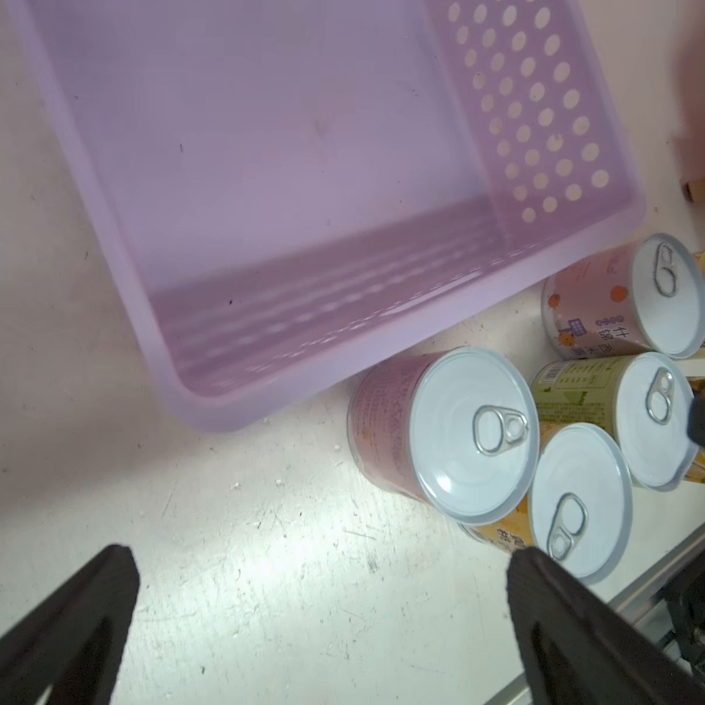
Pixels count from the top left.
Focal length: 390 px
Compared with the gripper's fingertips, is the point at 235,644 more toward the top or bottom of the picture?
bottom
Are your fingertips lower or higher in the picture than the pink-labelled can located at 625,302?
lower
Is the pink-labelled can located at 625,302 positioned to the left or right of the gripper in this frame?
right
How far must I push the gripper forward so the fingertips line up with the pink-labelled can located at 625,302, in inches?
around 6.2 inches
